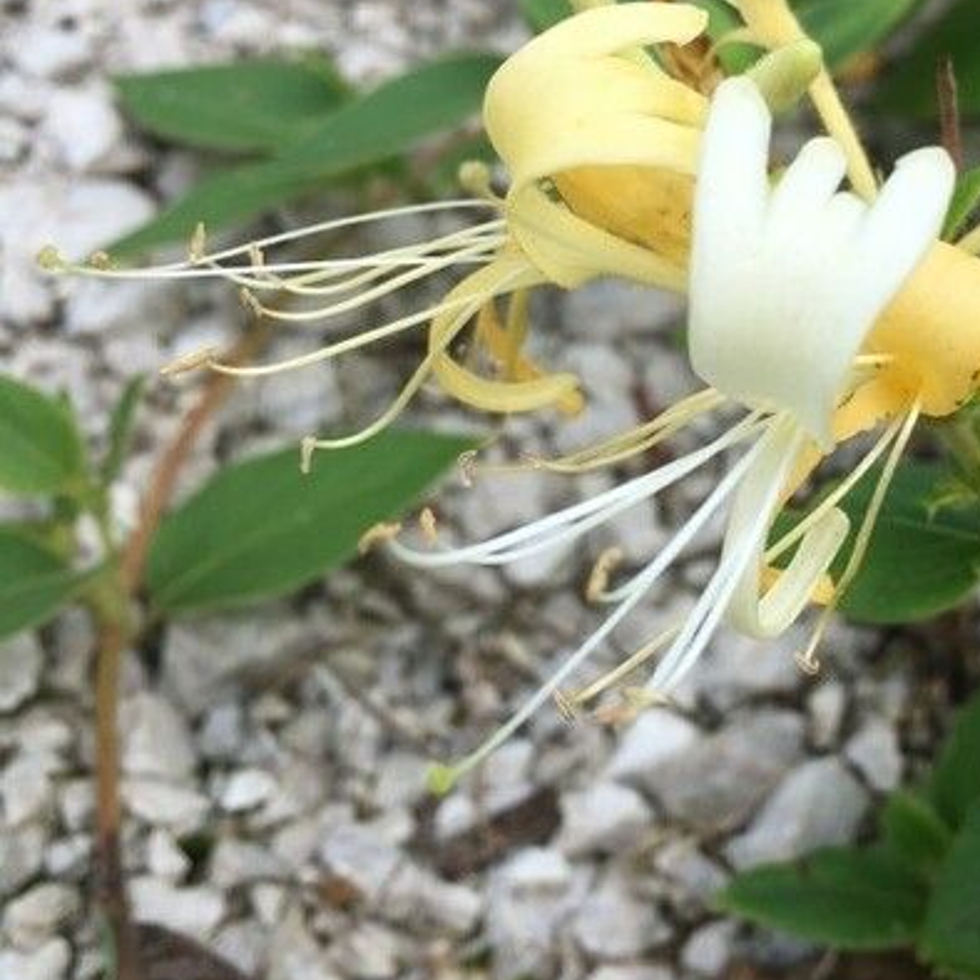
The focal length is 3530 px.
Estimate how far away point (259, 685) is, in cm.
29.7
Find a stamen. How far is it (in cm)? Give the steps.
Location: (598, 635)
Edges: (441, 792), (757, 446)
Size in pixels = √((757 − 441)² + (792 − 446)²) = 469 px
True size ≈ 3.0 cm
Depth = focal length × true size / size in pixels = 3530 × 3.0 / 469 = 22.6 cm
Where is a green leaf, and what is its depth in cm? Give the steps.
Location: (329, 147)
Edges: (120, 252), (493, 63)
Size in pixels = √((493 − 120)² + (252 − 63)²) = 418 px
True size ≈ 3.6 cm
Depth = focal length × true size / size in pixels = 3530 × 3.6 / 418 = 30.4 cm
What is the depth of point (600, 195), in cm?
21.1
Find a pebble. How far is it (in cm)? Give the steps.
Location: (727, 769)
Edges: (660, 809), (802, 725)
Size in pixels = √((802 − 660)² + (809 − 725)²) = 165 px
True size ≈ 1.4 cm
Depth = focal length × true size / size in pixels = 3530 × 1.4 / 165 = 30.0 cm
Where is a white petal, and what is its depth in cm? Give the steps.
Location: (797, 262)
Edges: (772, 409), (817, 140)
Size in pixels = √((817 − 772)² + (409 − 140)²) = 273 px
True size ≈ 1.5 cm
Depth = focal length × true size / size in pixels = 3530 × 1.5 / 273 = 19.4 cm
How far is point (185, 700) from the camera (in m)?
0.295
